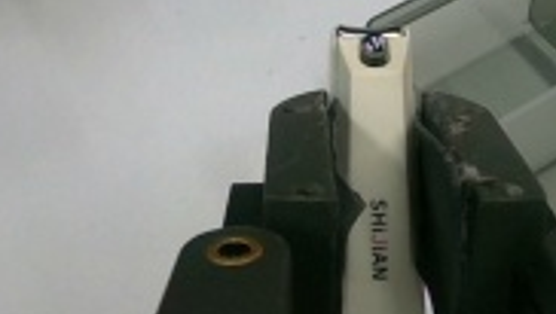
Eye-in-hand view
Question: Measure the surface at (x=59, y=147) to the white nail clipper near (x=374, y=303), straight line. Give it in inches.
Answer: Straight line: 7.0 in.

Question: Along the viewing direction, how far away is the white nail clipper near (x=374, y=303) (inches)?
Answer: 3.7 in or so.

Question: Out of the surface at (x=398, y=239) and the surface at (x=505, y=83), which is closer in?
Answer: The surface at (x=398, y=239), it seems.

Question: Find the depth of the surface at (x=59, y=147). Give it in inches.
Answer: 9.7 in, roughly.

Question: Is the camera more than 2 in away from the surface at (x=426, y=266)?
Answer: Yes

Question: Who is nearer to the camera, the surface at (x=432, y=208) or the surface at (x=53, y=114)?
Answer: The surface at (x=432, y=208) is in front.

